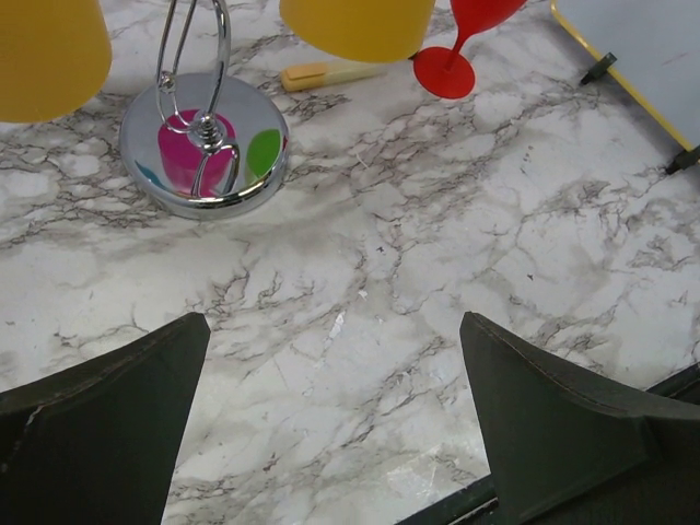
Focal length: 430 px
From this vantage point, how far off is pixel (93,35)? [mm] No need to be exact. 182 millimetres
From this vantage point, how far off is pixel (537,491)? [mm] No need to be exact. 90 millimetres
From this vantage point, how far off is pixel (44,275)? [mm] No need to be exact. 328 millimetres
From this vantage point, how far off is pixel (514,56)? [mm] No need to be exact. 525 millimetres
